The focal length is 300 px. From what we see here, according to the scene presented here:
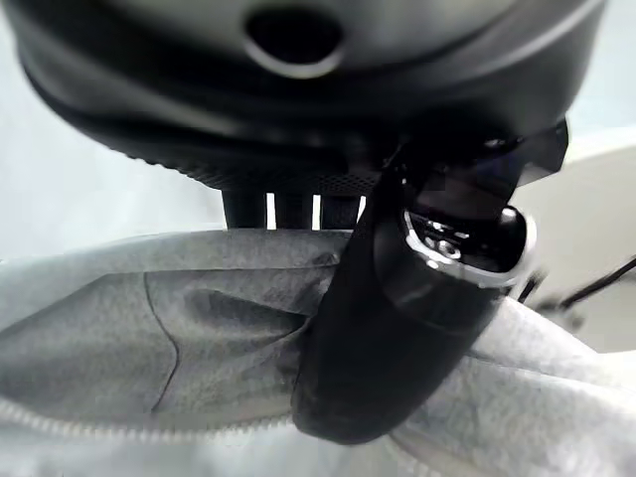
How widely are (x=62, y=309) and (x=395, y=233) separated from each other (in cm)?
10.3

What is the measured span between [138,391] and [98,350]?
0.019 metres

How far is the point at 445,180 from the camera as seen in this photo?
0.069 m

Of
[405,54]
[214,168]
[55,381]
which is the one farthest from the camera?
[55,381]

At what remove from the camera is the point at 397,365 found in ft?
0.255

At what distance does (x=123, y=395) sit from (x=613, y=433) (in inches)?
5.78

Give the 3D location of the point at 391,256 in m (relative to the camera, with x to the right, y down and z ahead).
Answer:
(0.013, 0.001, 0.068)

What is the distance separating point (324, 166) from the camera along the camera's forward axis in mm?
74

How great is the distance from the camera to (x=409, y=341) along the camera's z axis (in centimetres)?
7.4

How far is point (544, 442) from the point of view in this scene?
0.082 meters

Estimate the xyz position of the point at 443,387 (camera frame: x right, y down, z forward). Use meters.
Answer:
(0.033, 0.041, 0.090)

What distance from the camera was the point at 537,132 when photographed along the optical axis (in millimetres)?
61

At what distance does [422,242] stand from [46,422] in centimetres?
13.0

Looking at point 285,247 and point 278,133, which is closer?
point 278,133

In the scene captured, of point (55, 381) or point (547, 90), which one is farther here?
point (55, 381)

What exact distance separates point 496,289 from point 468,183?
2.5 cm

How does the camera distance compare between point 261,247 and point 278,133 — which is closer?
point 278,133

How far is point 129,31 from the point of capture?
0.042m

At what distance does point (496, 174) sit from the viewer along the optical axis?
0.068m

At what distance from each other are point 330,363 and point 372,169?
0.177ft

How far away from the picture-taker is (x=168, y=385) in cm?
10.2

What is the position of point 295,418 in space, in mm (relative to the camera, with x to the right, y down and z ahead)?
(-12, 57, 102)

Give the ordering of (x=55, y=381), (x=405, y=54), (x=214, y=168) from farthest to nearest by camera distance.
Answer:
(x=55, y=381) → (x=214, y=168) → (x=405, y=54)
